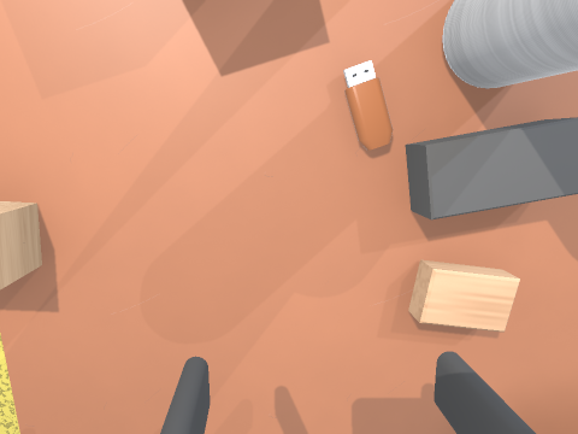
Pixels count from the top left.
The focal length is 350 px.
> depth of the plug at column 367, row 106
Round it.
Close to 18 cm.
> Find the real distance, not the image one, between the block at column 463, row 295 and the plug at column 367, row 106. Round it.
That's roughly 11 cm.
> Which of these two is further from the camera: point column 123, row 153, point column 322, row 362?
The farther one is point column 322, row 362.
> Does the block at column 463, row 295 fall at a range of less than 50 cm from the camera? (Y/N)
Y
